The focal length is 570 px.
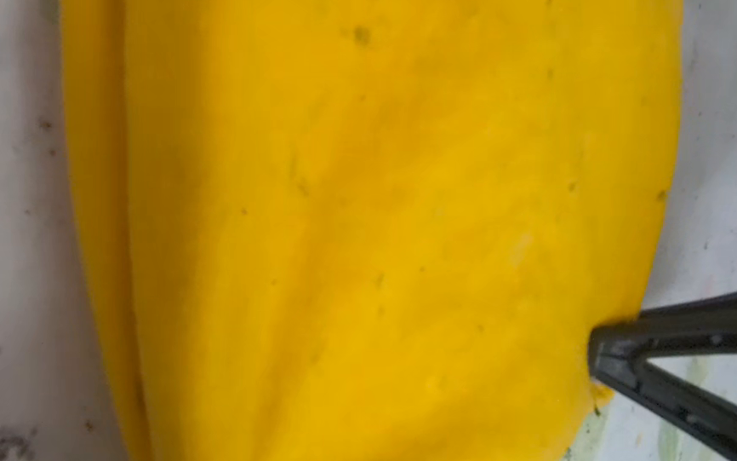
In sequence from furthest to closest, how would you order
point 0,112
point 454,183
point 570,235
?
1. point 570,235
2. point 454,183
3. point 0,112

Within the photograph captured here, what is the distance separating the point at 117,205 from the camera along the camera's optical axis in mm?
73

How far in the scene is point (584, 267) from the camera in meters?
0.192

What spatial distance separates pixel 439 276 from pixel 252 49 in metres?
0.059

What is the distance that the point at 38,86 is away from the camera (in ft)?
0.229

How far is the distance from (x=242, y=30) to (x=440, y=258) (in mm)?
60

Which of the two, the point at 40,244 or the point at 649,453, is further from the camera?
the point at 649,453

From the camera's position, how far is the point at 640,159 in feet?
0.688

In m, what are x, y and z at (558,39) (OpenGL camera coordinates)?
(0.038, 0.039, -0.142)

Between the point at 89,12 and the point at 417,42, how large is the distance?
0.176 feet

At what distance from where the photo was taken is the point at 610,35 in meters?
0.167

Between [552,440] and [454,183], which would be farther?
[552,440]

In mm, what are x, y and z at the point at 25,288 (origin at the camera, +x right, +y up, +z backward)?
(-48, -8, -71)

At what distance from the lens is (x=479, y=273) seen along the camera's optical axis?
134mm

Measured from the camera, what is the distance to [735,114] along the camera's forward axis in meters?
0.347

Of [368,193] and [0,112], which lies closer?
[0,112]

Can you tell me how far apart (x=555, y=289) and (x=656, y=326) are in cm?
4.9

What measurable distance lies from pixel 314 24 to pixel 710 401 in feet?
0.620

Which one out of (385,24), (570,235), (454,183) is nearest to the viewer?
(385,24)

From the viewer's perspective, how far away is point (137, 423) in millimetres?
79

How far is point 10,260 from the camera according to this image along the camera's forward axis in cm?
7.0

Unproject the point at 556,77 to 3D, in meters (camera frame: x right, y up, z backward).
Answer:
(0.039, 0.032, -0.145)
